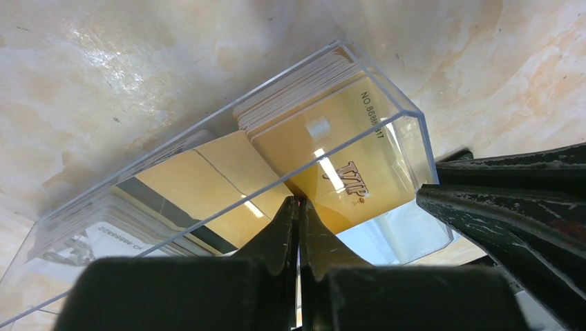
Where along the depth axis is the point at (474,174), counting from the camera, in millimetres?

100 mm.

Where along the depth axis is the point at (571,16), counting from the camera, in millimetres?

145 mm.

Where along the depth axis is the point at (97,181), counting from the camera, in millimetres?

155 mm.

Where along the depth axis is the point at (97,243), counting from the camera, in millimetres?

142 mm.

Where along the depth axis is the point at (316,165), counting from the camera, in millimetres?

136 mm.

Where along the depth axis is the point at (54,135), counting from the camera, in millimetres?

133 mm.

